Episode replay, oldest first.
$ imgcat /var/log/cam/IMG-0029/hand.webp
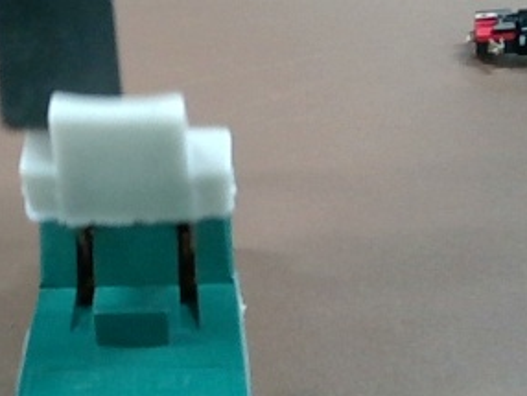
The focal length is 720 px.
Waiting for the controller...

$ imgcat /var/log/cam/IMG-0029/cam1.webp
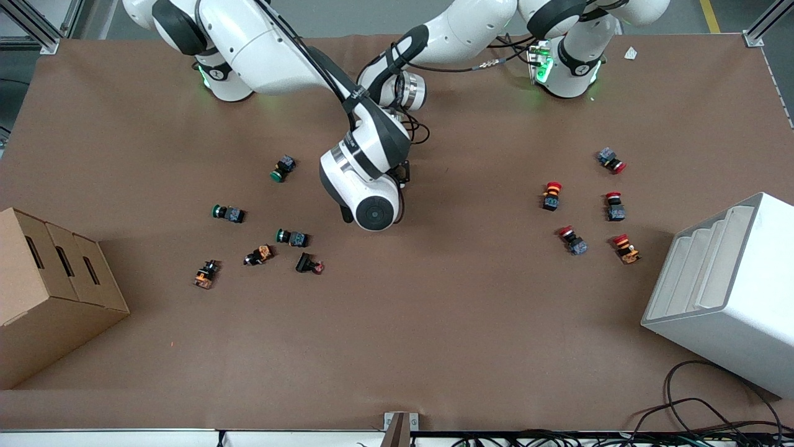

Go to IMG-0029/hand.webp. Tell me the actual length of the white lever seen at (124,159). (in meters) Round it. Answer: 0.04 m
